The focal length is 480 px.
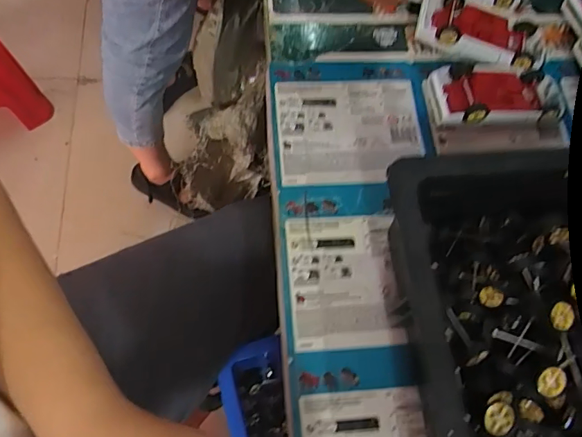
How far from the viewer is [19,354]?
10.63 inches

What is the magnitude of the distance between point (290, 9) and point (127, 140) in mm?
554

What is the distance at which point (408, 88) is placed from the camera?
47.3 cm

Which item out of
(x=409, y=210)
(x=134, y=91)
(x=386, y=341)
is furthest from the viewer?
(x=134, y=91)

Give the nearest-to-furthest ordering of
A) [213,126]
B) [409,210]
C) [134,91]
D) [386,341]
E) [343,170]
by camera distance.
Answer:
[409,210] < [386,341] < [343,170] < [134,91] < [213,126]

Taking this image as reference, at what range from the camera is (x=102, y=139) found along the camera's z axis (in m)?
1.19

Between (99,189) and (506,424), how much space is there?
1.11 metres

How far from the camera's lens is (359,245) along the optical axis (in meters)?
0.41

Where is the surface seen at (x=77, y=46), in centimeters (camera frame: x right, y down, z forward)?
(-63.2, -51.1, 143.8)

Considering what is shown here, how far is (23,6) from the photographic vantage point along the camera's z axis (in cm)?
143.3

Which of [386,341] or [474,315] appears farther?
[386,341]

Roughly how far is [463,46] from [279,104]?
0.19 m

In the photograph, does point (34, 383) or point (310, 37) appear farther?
point (310, 37)

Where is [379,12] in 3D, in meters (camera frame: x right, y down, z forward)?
(0.091, -0.212, 0.501)

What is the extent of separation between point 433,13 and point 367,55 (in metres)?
0.08

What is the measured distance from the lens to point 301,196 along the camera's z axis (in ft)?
1.38

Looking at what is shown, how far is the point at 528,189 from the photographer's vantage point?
365mm

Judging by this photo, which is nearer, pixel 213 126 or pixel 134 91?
pixel 134 91

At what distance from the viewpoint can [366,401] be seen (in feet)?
1.19

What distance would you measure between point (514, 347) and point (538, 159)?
130mm

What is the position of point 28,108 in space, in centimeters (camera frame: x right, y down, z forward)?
(-62.5, -26.2, 115.6)

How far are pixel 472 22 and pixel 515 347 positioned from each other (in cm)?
31.4

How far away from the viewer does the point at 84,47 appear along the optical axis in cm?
143.3
